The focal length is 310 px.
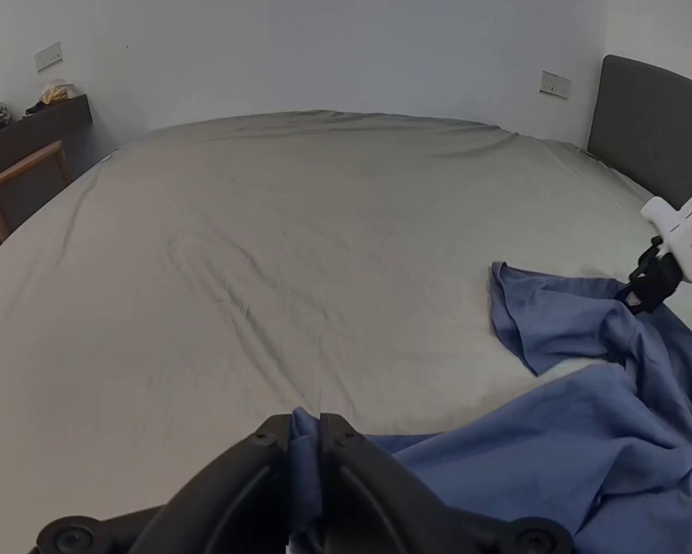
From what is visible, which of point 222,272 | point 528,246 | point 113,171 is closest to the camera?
point 222,272

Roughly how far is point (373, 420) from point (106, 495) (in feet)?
0.70

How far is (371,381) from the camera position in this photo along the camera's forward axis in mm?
245

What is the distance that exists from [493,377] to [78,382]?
1.270 feet

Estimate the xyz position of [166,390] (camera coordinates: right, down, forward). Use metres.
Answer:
(-0.150, 0.097, 0.220)

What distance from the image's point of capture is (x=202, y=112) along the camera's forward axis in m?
1.02

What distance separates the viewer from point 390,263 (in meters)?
0.37

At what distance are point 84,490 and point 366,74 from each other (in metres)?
1.28

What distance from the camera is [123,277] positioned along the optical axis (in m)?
0.32

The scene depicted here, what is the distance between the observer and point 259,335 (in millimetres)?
274

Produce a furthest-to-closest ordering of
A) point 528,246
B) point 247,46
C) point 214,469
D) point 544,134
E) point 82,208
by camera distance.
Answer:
point 544,134 > point 247,46 > point 82,208 > point 528,246 > point 214,469

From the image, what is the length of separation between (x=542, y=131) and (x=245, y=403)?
1.54 m

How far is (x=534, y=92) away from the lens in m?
1.03

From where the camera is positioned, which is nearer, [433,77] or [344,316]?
[344,316]

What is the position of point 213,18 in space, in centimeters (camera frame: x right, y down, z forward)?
(-43.7, -94.1, 78.3)

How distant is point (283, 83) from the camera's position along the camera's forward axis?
3.250ft

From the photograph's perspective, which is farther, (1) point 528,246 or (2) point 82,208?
(2) point 82,208

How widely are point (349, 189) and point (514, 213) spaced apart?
0.973ft

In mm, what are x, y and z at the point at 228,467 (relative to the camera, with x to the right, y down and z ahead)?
(-30, 51, 68)

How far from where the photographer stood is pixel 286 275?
0.34 m

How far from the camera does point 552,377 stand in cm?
24.7

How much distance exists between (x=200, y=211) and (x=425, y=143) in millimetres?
623
